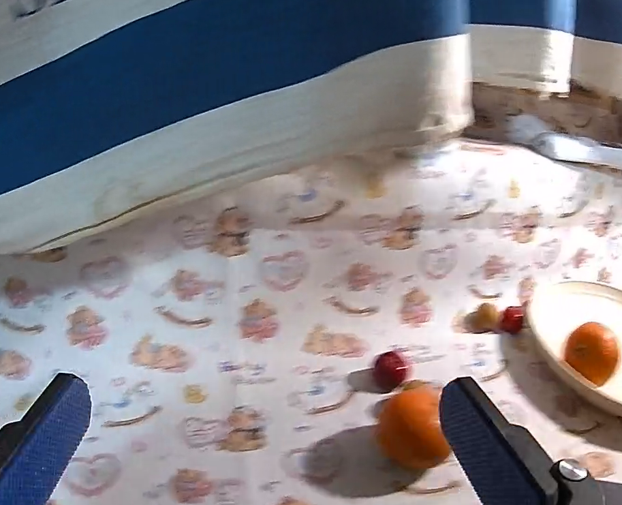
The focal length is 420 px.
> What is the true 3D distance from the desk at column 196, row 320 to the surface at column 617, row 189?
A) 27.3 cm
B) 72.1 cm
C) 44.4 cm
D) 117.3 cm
C
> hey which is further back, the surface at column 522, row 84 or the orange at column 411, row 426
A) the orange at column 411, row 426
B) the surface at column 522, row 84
B
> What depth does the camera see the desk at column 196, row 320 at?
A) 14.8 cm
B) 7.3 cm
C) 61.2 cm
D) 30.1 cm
D
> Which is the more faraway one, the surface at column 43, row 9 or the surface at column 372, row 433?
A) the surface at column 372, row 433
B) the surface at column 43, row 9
A
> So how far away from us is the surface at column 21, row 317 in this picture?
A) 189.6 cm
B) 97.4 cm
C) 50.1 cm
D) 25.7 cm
D
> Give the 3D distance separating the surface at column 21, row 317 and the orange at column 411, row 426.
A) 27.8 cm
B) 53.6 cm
A
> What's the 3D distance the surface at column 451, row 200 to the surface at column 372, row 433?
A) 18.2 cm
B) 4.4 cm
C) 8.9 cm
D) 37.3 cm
A
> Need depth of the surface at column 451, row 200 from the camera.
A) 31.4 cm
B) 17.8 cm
A
